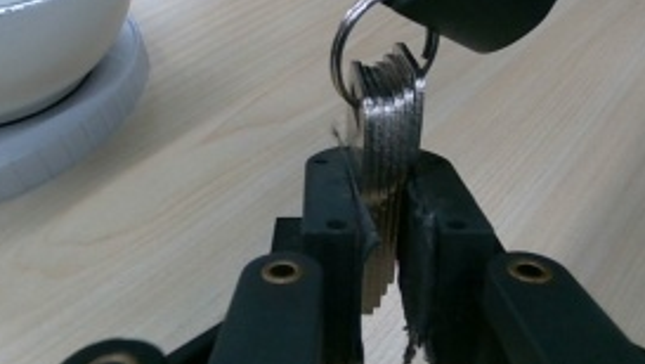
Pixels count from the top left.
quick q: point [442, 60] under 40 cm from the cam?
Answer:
Yes.
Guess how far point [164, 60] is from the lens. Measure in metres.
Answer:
Around 0.266 m.
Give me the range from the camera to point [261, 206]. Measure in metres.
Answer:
Around 0.194 m.
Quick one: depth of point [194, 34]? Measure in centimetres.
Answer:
Around 28.2 cm.
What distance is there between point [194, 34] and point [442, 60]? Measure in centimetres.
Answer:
Around 13.6 cm.
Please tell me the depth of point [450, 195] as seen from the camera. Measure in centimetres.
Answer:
Around 8.9 cm.
